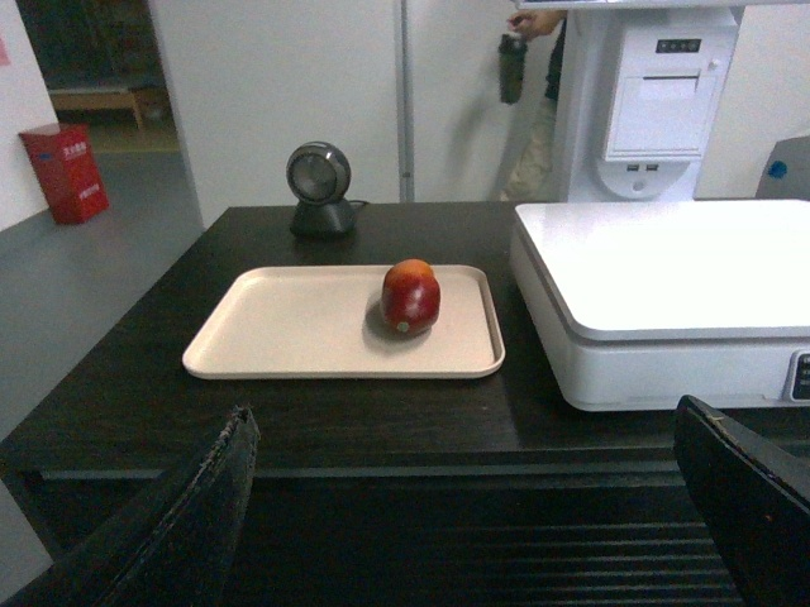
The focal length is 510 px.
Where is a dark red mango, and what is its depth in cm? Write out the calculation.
Location: (411, 297)
Edges: (381, 297), (441, 297)
Size in the image = 441 − 381 = 60 px
Real size ≈ 5.9 cm
Distance from the camera = focal length × real size / size in the image = 510 × 5.9 / 60 = 50.1 cm
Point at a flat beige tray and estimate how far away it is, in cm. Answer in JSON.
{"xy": [292, 329], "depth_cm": 53.7}
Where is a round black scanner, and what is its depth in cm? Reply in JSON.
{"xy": [319, 189], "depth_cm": 74.6}
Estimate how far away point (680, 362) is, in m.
0.377
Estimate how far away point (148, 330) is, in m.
0.546
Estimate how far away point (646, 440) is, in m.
0.388
